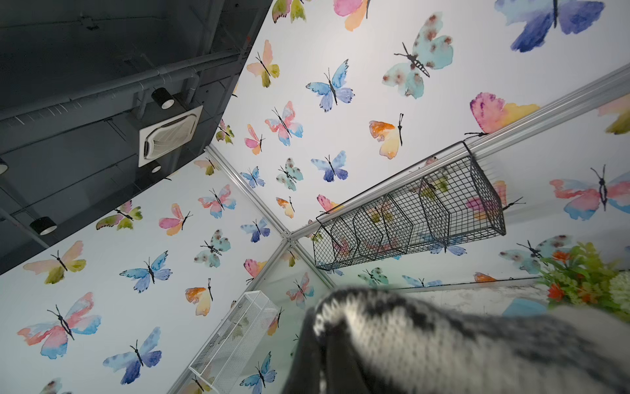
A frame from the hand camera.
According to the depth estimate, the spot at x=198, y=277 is 84.6 cm from the camera.
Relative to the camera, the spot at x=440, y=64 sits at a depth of 45.8 cm.
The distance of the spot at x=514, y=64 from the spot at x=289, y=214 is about 83.6 cm.
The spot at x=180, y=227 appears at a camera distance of 86.6 cm.
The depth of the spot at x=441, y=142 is 53.9 cm.
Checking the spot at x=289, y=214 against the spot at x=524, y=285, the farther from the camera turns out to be the spot at x=289, y=214.
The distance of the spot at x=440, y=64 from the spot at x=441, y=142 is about 16.3 cm.
